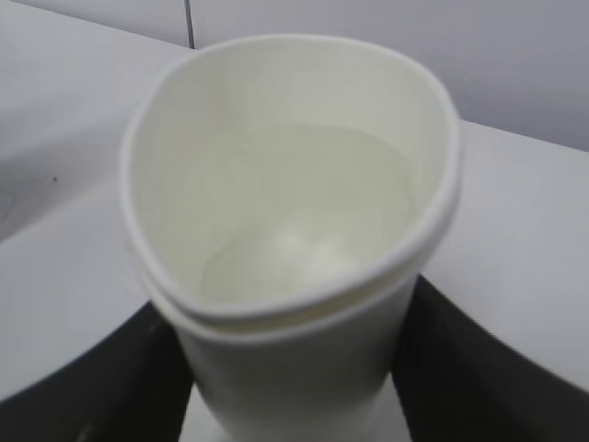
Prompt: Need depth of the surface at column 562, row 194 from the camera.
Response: It's about 0.232 metres away.

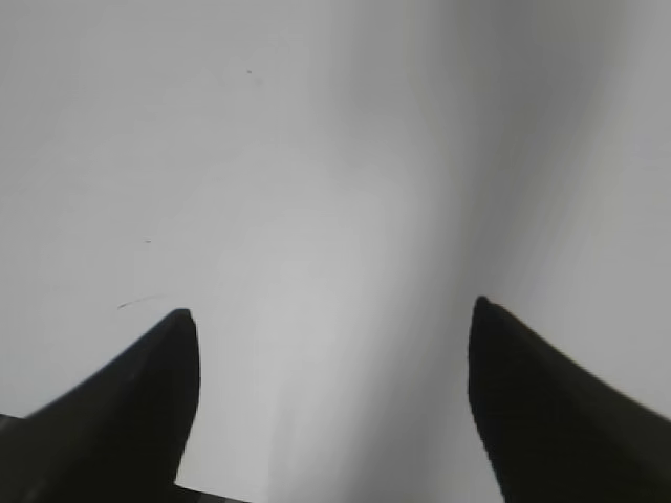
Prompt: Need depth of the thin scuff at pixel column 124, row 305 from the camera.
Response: It's about 0.326 metres away.

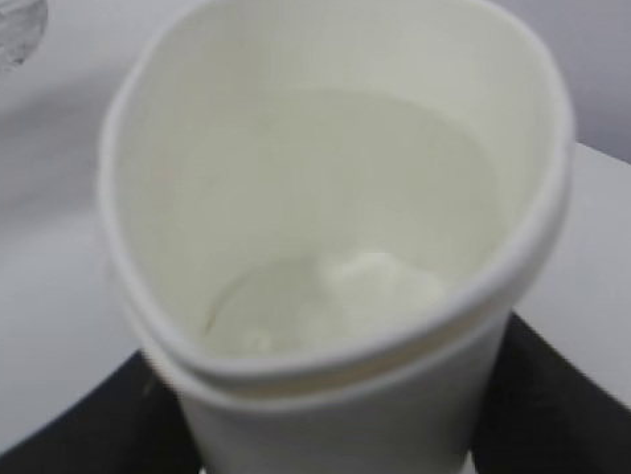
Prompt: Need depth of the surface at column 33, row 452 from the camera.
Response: It's about 0.076 metres away.

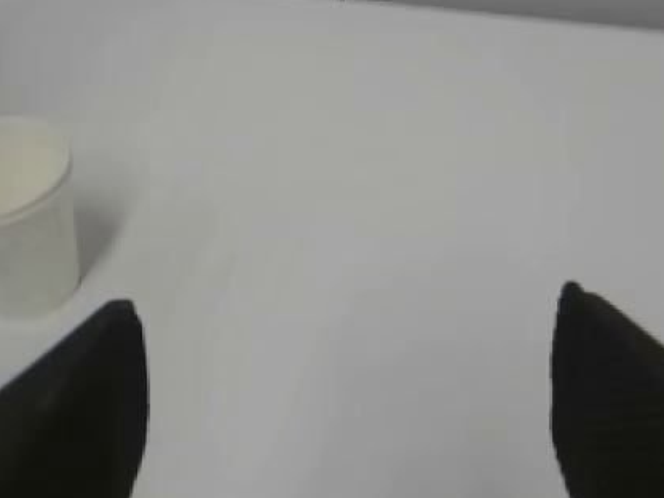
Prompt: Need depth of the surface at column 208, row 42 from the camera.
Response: It's about 0.631 metres away.

